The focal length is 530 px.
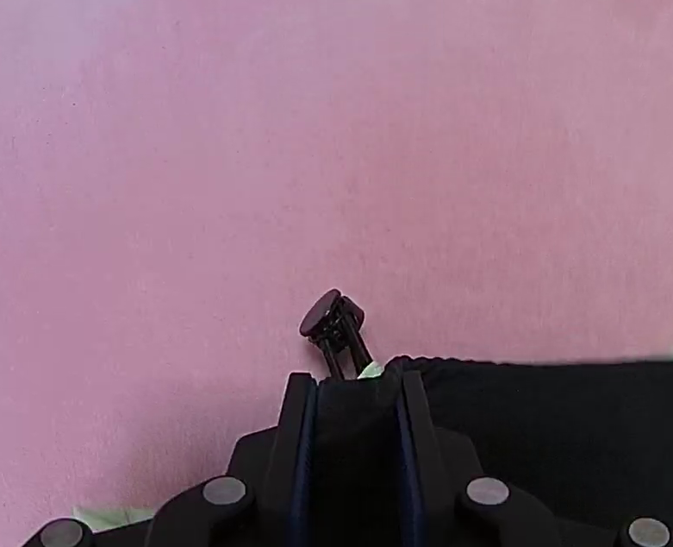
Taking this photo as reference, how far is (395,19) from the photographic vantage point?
0.646 ft

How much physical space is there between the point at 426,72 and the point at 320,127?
0.144 feet

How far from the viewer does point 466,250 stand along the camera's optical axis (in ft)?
0.483

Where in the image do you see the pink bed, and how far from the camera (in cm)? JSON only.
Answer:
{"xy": [347, 60], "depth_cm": 19.1}

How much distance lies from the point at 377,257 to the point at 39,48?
0.248 meters

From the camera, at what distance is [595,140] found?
154 millimetres

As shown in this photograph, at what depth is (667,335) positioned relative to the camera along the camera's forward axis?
0.402 ft

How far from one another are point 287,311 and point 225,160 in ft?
0.212

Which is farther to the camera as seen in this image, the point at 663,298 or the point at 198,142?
the point at 198,142

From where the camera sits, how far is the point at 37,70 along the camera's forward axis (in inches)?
9.62

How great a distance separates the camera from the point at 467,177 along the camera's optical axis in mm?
158

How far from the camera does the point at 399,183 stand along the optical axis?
6.38 inches

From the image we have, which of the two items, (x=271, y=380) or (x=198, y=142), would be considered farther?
(x=198, y=142)

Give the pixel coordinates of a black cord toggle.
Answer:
(333, 320)

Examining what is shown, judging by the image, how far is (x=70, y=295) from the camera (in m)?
0.171

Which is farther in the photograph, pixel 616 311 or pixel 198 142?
pixel 198 142

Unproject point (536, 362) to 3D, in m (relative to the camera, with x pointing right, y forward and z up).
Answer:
(0.051, 0.128, -0.023)

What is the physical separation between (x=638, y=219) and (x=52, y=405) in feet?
0.634

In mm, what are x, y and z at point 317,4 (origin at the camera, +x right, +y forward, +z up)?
(-9, 212, 118)
